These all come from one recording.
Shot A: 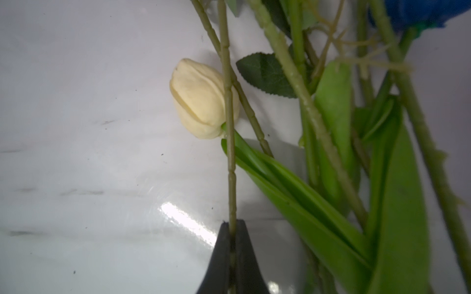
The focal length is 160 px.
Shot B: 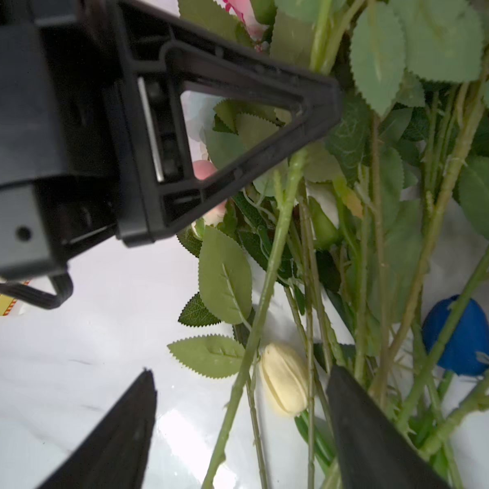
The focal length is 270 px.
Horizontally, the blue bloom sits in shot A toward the right.
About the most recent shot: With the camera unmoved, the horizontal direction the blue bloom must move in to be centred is left.
